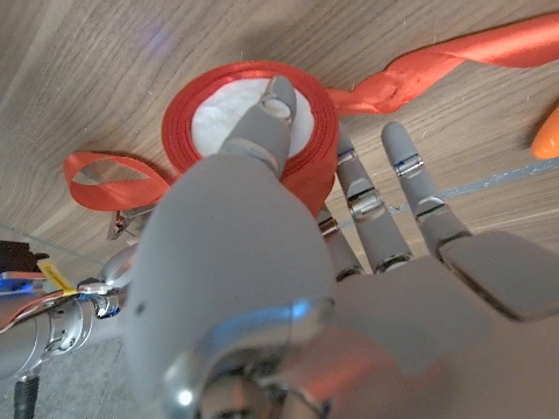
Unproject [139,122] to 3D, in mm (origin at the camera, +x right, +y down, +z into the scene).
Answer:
(-148, -85, 291)

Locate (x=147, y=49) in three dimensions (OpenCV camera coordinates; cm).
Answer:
(-10.9, -12.2, 22.9)

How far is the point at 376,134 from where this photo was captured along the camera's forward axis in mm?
259

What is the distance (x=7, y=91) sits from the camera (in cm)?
28.4

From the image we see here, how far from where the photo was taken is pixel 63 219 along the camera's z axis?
485mm

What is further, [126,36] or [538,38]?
[126,36]

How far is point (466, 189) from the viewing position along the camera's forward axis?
0.301m

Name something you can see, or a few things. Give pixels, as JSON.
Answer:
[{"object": "red ribbon spool", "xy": [219, 118]}]

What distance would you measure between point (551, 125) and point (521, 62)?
0.226 ft

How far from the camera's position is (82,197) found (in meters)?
0.370

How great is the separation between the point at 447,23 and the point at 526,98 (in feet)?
0.340

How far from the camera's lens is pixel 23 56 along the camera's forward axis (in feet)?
0.824

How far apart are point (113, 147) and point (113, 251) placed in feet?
1.079

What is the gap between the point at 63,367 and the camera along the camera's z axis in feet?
2.360

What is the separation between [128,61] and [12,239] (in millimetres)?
575

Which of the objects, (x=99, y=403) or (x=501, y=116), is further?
(x=99, y=403)

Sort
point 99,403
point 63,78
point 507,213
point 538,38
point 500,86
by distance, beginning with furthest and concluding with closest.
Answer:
1. point 99,403
2. point 507,213
3. point 63,78
4. point 500,86
5. point 538,38

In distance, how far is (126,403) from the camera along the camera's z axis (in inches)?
31.42
